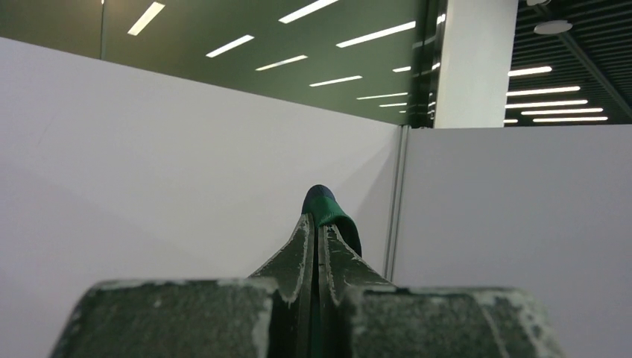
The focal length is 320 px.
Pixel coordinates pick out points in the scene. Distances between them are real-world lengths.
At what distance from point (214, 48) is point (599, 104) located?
5158 mm

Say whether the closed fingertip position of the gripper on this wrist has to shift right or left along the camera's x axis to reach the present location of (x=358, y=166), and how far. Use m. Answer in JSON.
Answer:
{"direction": "right", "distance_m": 0.111}

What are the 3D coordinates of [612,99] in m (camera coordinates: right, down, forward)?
(3.528, -0.976, 3.868)

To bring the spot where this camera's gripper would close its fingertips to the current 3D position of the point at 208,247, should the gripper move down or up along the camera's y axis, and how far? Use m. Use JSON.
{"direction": "down", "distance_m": 0.127}

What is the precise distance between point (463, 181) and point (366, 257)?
1.220 ft

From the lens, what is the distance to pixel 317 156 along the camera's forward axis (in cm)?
85.5

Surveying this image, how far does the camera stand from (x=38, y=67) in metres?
0.49

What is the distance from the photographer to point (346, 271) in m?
0.08

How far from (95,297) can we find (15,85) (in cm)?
63.7

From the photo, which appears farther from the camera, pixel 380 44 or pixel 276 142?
pixel 380 44

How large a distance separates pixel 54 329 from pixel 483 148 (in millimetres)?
1010

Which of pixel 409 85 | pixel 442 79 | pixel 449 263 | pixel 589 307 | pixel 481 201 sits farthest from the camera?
pixel 442 79

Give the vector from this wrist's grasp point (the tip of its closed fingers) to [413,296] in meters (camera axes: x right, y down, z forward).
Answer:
(0.011, -0.007, -0.116)

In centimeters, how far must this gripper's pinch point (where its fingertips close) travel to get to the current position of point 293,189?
67.7

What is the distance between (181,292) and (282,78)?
895mm

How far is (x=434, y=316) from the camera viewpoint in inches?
1.24

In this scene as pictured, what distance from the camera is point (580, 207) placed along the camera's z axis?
71.5 centimetres

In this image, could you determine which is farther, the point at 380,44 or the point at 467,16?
the point at 467,16

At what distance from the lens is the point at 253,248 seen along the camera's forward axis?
0.77m

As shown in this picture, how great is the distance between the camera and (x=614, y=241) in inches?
26.42

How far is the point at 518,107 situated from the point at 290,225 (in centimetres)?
472.1

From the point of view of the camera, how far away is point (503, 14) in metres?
1.71

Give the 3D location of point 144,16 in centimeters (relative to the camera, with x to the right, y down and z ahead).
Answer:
(-34.9, -32.5, 63.3)

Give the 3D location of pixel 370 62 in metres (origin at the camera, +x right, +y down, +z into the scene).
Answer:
(0.169, -0.407, 1.111)

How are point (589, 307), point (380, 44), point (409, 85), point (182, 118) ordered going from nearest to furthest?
point (182, 118), point (589, 307), point (380, 44), point (409, 85)

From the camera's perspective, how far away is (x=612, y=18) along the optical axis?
2187 mm

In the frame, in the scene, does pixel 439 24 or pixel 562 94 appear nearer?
pixel 439 24
